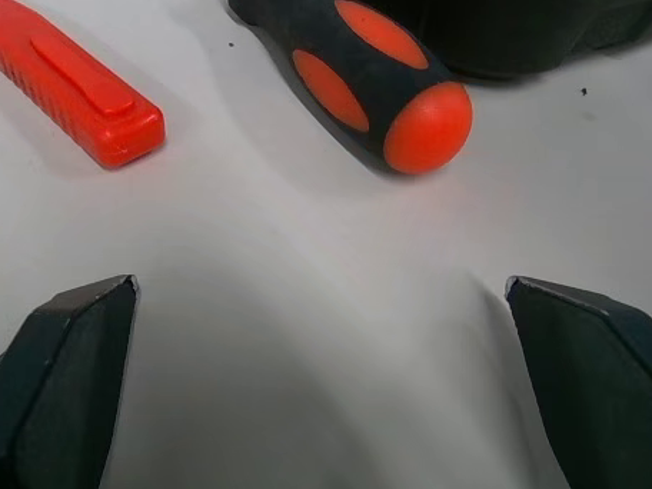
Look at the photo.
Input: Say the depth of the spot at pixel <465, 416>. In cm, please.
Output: The camera is 10.2 centimeters from the spot at pixel <465, 416>.
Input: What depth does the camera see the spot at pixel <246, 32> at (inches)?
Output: Its depth is about 6.7 inches.
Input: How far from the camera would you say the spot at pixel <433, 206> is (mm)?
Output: 132 millimeters or so.
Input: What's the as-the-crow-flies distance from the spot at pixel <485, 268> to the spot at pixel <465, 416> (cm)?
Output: Best guess: 3.4 centimeters.
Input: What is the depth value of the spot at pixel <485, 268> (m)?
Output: The camera is 0.122 meters from the spot at pixel <485, 268>.
